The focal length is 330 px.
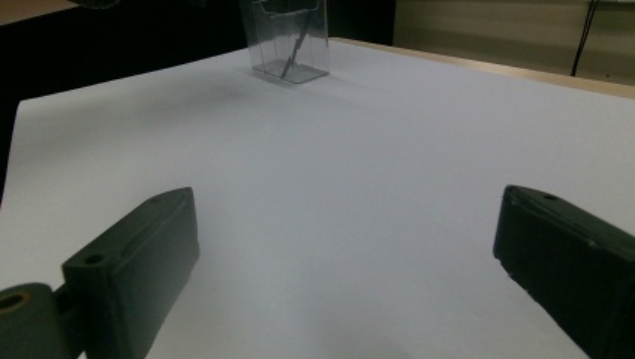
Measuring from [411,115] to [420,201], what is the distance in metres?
0.132

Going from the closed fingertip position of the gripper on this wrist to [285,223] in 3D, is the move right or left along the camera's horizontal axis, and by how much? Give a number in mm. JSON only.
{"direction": "left", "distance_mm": 29}

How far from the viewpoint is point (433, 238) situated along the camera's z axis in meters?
0.188

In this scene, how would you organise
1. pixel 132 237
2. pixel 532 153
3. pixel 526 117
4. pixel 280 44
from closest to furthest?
pixel 132 237 → pixel 532 153 → pixel 526 117 → pixel 280 44

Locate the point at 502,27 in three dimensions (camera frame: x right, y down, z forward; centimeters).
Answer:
(75.3, -61.7, 130.2)

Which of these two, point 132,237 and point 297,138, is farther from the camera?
point 297,138

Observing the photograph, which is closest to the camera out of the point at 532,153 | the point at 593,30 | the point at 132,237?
the point at 132,237

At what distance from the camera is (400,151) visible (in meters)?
0.268

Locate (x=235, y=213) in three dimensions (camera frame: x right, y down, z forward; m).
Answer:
(-0.056, 0.023, 0.226)

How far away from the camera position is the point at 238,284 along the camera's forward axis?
17.7cm

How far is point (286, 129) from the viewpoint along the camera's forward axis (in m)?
0.322

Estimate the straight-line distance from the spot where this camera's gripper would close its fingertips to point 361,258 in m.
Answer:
0.080

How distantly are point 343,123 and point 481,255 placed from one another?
18.5cm

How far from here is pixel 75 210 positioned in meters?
0.247

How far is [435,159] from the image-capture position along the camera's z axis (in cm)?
25.5

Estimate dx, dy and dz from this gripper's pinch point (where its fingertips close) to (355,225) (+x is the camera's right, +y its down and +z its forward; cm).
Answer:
(1.6, 2.0, 9.1)

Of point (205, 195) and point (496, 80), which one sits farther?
point (496, 80)

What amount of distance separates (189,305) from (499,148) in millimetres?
247

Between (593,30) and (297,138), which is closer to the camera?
(297,138)

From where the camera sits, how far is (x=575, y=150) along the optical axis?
0.802ft

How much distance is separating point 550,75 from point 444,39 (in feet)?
3.973

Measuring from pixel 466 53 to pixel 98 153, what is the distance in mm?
1534

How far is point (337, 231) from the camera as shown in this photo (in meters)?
0.201

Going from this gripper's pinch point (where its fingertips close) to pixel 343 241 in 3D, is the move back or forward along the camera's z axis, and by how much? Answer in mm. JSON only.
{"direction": "forward", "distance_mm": 82}

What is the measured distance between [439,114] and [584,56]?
1.253 meters

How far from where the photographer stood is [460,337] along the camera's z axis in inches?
5.51

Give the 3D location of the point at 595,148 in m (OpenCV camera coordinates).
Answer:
(0.211, -0.024, 0.243)
